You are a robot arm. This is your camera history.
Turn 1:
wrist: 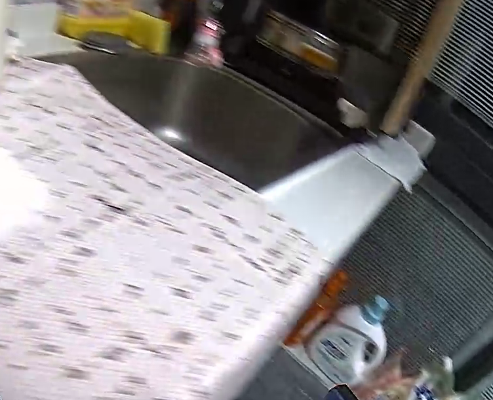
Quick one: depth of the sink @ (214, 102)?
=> 68.9 cm
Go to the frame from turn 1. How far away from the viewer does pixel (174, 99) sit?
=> 68.2 cm
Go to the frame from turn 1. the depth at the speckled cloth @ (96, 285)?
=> 22.2 cm
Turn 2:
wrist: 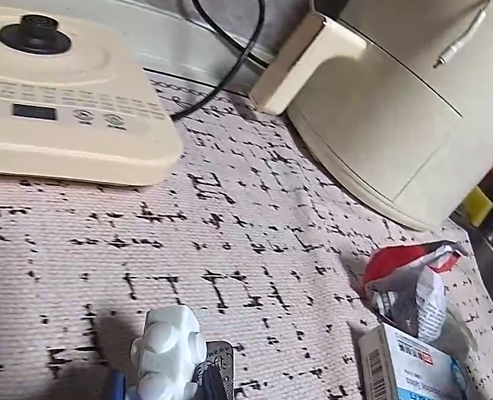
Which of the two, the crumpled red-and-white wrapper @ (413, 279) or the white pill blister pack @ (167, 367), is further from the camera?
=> the crumpled red-and-white wrapper
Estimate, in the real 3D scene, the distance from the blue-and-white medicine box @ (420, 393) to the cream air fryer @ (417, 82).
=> 24.8 cm
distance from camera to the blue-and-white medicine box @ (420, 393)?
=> 19.3 cm
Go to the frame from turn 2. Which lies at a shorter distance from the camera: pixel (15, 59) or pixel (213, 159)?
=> pixel (15, 59)
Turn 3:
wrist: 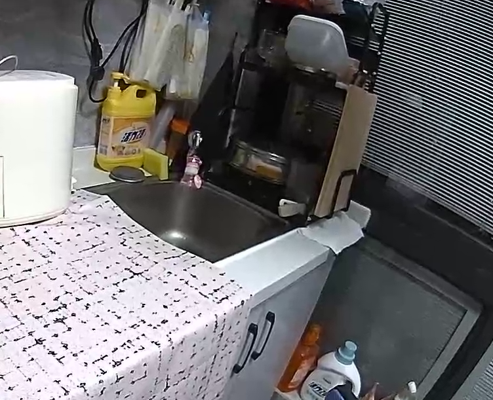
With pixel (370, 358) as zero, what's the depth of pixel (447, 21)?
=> -22.2 cm
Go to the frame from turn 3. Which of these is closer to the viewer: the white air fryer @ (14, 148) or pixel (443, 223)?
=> the white air fryer @ (14, 148)
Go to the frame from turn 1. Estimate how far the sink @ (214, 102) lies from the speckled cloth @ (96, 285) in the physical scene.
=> 51.8 cm
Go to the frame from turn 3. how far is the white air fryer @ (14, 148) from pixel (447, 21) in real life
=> 103.0 cm
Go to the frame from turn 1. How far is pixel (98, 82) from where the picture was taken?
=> 56.7 cm
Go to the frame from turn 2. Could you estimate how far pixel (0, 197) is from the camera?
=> 16.7 cm
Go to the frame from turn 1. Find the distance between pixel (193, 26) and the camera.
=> 69.4 cm
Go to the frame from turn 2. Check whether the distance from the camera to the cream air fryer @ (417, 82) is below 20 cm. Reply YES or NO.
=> NO
